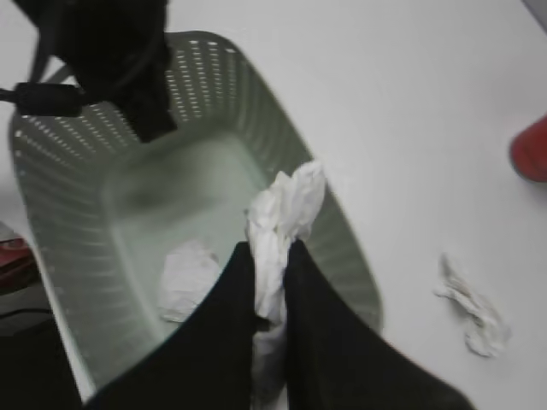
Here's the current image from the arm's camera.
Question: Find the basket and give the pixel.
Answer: (78, 222)

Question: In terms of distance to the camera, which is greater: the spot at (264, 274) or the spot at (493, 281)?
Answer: spot at (493, 281)

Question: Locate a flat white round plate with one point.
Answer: Flat white round plate not visible

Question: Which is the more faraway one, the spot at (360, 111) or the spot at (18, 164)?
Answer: spot at (360, 111)

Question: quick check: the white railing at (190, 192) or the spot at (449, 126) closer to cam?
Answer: White railing not visible

